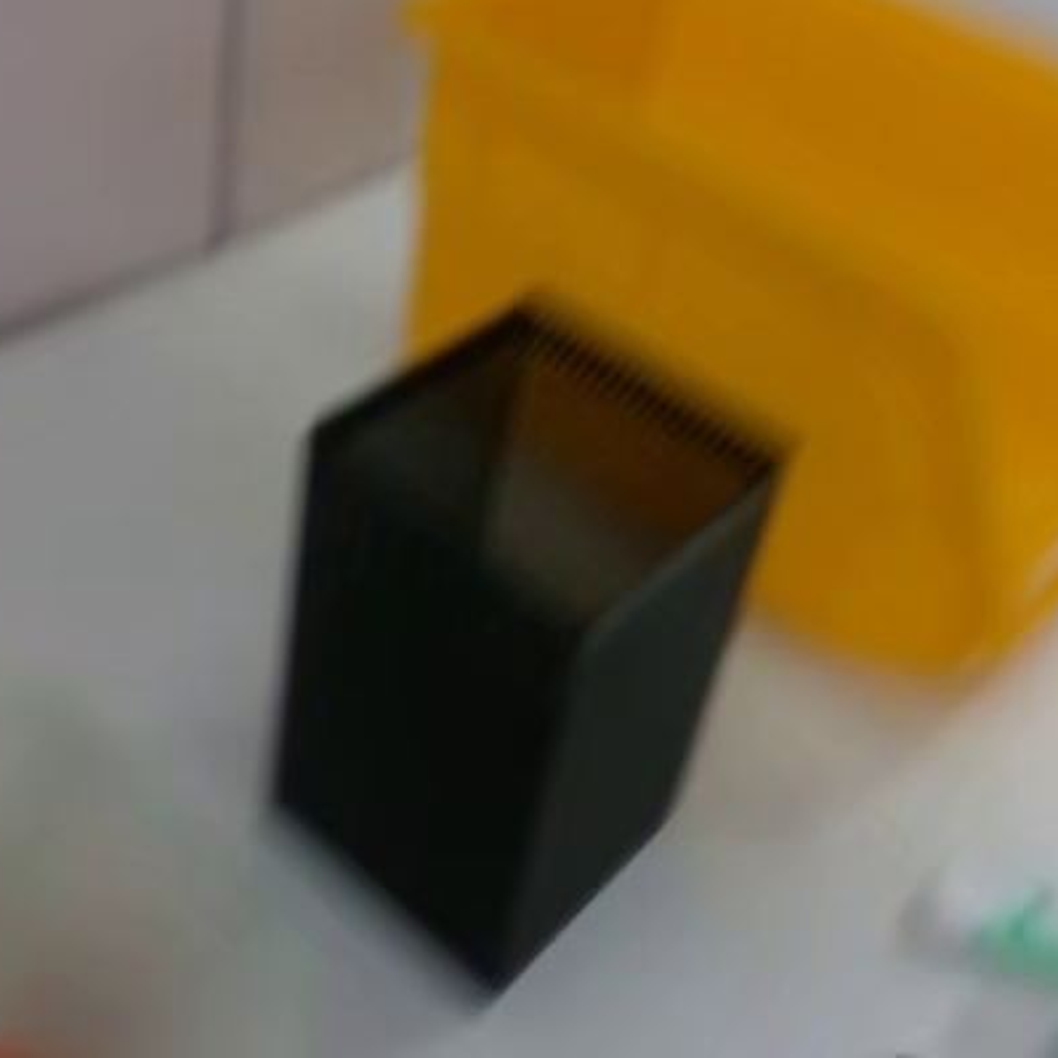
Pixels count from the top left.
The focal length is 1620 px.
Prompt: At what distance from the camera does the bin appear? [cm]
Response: about 39.0 centimeters

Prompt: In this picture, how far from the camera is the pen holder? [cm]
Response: about 30.6 centimeters

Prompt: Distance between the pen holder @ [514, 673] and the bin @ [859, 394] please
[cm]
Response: about 13.0 centimeters

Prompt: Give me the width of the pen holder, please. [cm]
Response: about 9.7 centimeters

